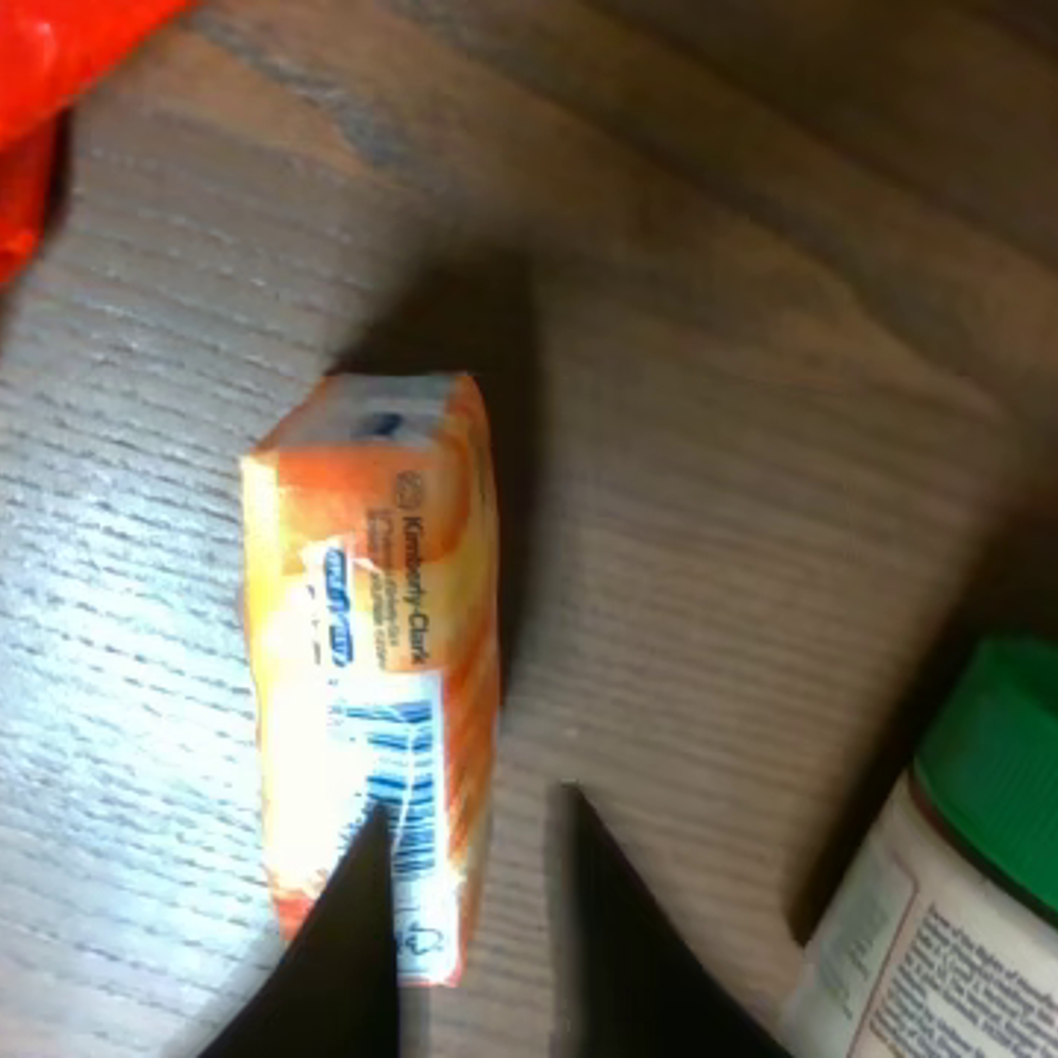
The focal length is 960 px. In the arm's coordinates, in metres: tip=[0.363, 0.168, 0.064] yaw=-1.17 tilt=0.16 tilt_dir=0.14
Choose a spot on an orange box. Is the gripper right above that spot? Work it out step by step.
Orange box: pixel (371, 515)
Going straight down, the gripper lands at: (450, 770)
Error right in the image ≈ -0.009 m
Error up in the image ≈ 0.032 m
Image right, in the arm's axes = (cos(yaw), sin(yaw)) = (cos(-1.17), sin(-1.17)) = (0.390, -0.921)
Image up, in the arm's axes = (-sin(yaw), cos(yaw)) = (0.921, 0.390)
Move = error right × image right + error up × image up = -0.009 × (0.390, -0.921) + 0.032 × (0.921, 0.390) = (0.026, 0.021) m
Goal = tip + move = (0.363, 0.168) + (0.026, 0.021) = (0.389, 0.189) m
Distance to move = √(0.026² + 0.021²) = 0.033 m
Lined up (within 0.02 m)? 0.033 ≥ 0.02, so no
